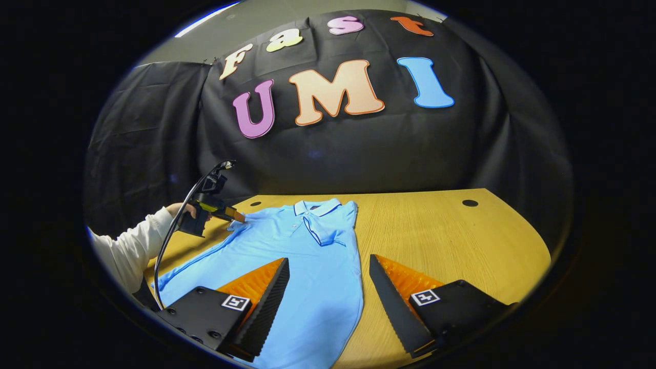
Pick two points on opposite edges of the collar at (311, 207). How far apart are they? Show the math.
True size ≈ 14.6 cm
Edges: (294, 209), (336, 206)
Apparent size = √((336 − 294)² + (209 − 206)²) = 42 px
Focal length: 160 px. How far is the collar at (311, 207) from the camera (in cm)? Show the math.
Depth = focal length × true size / apparent size = 160 × 14.6 / 42 = 55.6 cm
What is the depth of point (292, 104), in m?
0.608
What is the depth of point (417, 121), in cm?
47.9
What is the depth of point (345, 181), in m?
0.663
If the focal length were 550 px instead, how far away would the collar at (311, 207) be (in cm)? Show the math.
Depth = focal length × true size / apparent size = 550 × 14.6 / 42 = 191.2 cm
